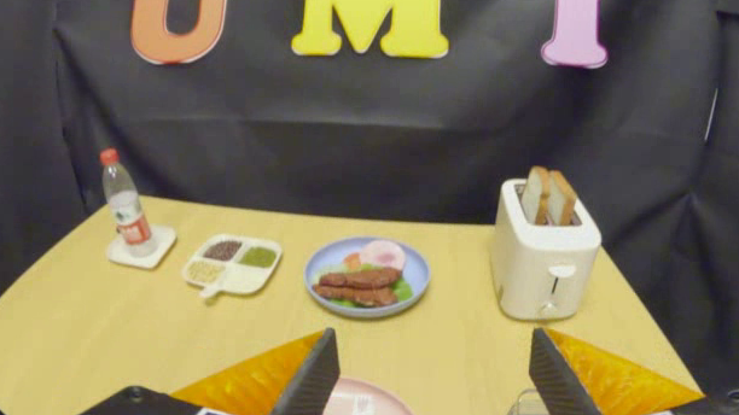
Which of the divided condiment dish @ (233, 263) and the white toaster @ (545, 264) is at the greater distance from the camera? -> divided condiment dish
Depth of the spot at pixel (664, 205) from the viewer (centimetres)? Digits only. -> 80.8
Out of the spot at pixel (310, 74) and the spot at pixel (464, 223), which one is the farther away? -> spot at pixel (464, 223)
